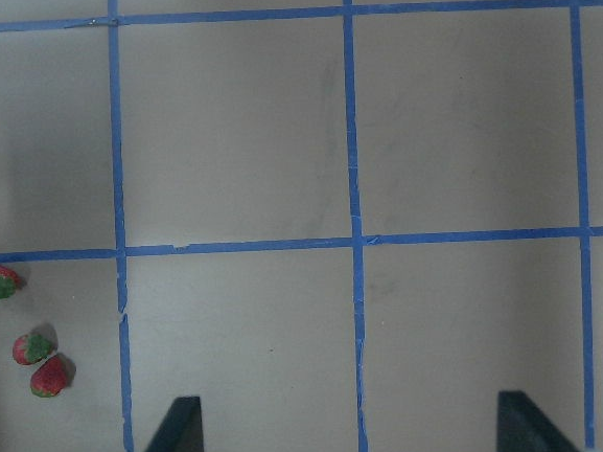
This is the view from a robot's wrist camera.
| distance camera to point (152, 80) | 502 mm |
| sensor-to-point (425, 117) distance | 500 mm |
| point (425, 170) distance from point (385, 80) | 102 mm |
